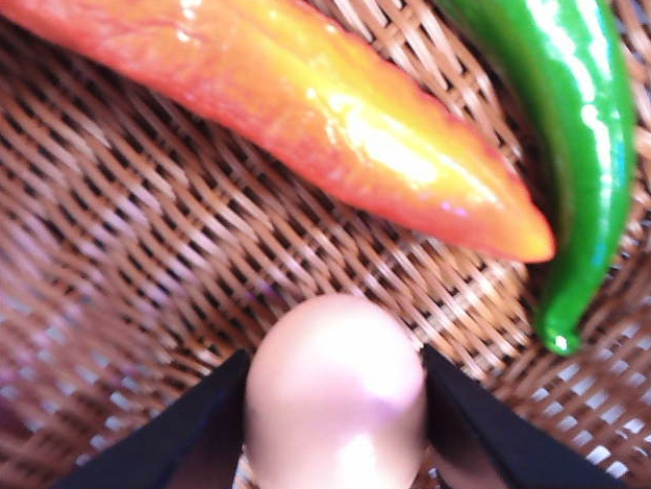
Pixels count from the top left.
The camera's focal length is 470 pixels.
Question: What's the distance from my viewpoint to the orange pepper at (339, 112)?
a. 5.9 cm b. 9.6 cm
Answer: b

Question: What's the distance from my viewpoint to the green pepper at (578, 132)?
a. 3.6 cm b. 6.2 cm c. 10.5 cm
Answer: c

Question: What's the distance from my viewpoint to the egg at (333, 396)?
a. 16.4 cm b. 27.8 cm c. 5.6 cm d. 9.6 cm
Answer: d

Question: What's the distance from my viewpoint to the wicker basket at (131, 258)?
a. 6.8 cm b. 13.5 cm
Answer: b

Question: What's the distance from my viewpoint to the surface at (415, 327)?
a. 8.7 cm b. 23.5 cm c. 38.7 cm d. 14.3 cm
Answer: d

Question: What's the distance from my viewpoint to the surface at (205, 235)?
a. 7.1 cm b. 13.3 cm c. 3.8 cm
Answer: b

